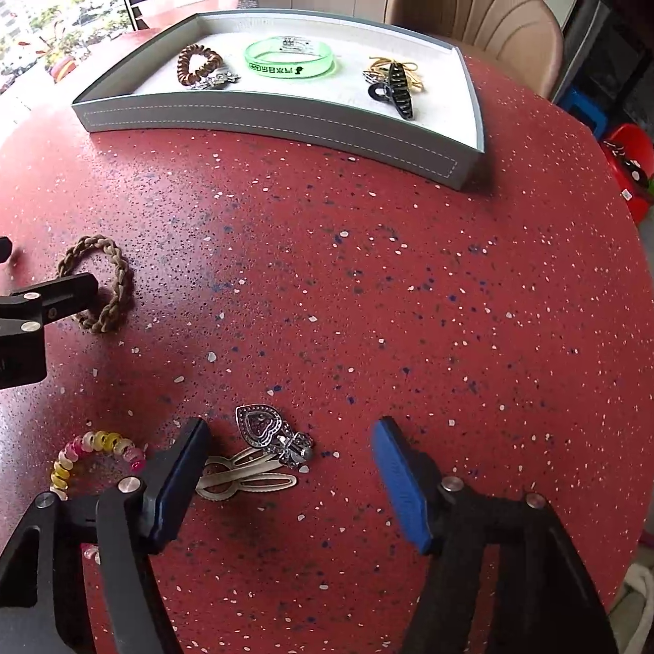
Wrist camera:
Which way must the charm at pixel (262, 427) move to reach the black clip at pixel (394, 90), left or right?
Right
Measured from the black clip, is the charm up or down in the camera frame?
Down
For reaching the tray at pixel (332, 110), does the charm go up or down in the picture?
Up
